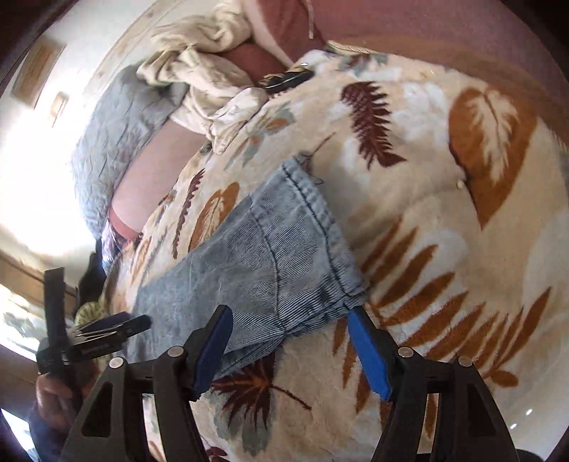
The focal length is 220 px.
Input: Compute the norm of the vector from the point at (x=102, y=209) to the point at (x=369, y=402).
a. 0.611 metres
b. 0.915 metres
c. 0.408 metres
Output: b
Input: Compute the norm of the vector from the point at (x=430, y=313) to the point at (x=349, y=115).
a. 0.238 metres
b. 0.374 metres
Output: a
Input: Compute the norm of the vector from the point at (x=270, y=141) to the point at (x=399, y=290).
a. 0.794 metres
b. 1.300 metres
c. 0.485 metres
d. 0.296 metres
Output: d
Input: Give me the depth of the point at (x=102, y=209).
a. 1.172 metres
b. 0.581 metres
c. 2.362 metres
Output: b
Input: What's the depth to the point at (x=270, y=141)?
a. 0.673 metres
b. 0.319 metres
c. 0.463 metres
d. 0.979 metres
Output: b
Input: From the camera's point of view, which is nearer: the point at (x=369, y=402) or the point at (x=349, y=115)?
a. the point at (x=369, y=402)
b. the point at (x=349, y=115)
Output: a
